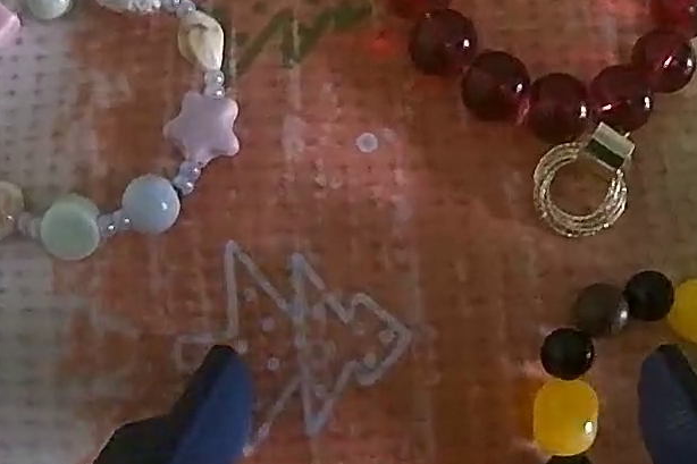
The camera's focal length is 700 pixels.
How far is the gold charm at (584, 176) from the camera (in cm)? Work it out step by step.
True size ≈ 1.8 cm
Edge pixels: (568, 144), (609, 226)
Apparent size = √((609 − 568)² + (226 − 144)²) = 92 px
Distance from the camera = focal length × true size ÷ apparent size = 700 × 1.8 ÷ 92 = 13.7 cm
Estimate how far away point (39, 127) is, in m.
0.12
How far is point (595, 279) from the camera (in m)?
0.13
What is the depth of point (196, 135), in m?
0.12
